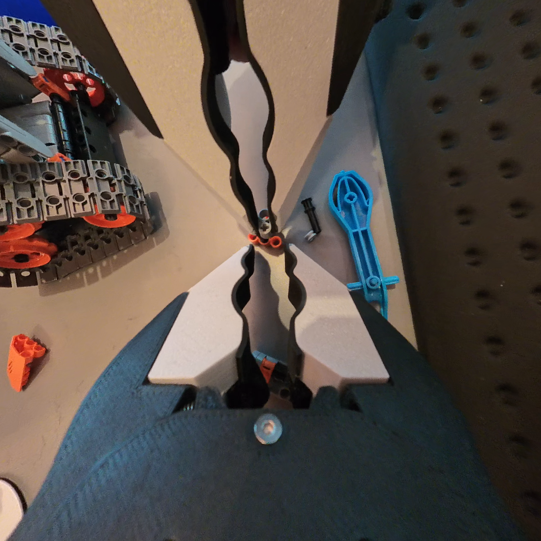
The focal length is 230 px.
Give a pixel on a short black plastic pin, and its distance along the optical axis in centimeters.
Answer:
[310,213], 14.9 centimeters

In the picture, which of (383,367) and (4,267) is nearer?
(383,367)

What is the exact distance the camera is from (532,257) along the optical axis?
0.358 ft

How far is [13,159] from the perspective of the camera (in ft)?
0.419

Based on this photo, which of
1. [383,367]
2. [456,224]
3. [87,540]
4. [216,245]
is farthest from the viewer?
[216,245]

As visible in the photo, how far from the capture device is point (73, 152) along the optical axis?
0.497 feet

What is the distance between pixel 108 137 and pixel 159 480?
231mm

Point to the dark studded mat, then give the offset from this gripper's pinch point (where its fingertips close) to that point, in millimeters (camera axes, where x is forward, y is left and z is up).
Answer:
(483, 263), offset (-39, -106, -12)

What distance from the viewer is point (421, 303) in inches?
4.93

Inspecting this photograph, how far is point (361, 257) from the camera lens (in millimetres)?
138

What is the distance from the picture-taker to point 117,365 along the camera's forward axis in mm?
66

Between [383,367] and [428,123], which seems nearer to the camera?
[383,367]

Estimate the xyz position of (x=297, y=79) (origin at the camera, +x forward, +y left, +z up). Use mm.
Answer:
(70, -8, 59)

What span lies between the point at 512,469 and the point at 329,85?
0.173 metres

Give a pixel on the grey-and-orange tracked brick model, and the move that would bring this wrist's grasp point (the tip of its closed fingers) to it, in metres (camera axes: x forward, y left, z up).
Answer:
[73, 193], offset (-0.020, 0.114, 0.029)

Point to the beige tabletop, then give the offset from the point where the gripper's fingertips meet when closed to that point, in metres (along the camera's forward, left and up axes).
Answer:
[117, 322], offset (0.022, 0.117, -0.055)

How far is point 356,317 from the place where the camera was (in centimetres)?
8.2

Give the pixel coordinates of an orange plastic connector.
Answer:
[265, 241]

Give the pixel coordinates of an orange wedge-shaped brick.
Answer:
(23, 360)

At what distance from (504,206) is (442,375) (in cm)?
9.1

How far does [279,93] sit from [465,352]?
139mm

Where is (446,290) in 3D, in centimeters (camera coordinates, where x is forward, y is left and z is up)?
(11.6, -9.0, -1.0)

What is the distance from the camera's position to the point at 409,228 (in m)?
0.131
